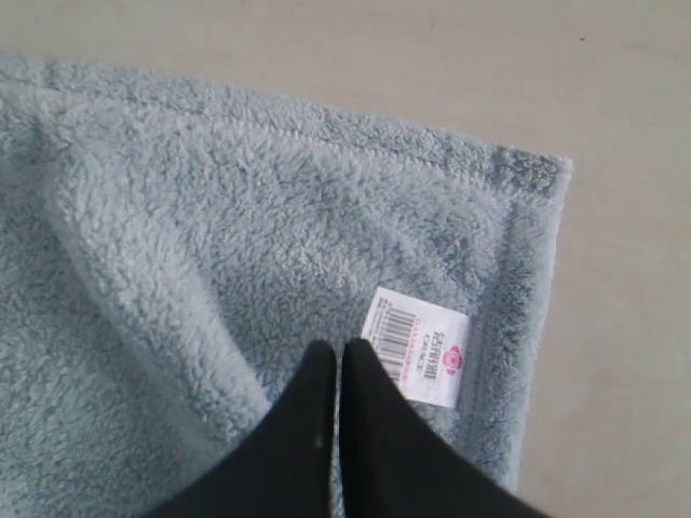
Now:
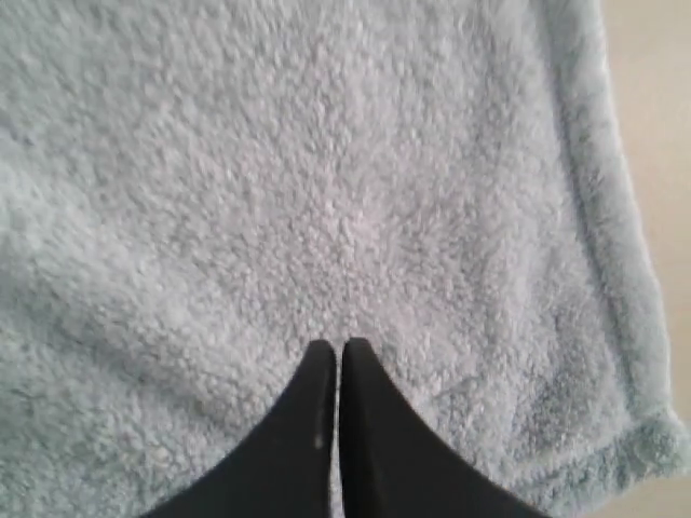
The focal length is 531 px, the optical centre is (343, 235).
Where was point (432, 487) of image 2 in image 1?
on the gripper
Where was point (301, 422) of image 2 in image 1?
on the gripper
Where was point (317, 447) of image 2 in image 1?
on the gripper
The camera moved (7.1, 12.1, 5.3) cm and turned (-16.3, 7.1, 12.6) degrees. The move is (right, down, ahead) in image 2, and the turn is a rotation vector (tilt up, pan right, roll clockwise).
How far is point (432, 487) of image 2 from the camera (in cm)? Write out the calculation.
Match in image 1: it moves with the camera, so can't triangulate
Depth ≈ 6.5 cm
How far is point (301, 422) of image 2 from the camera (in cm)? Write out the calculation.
Match in image 1: it moves with the camera, so can't triangulate
Depth ≈ 8.2 cm
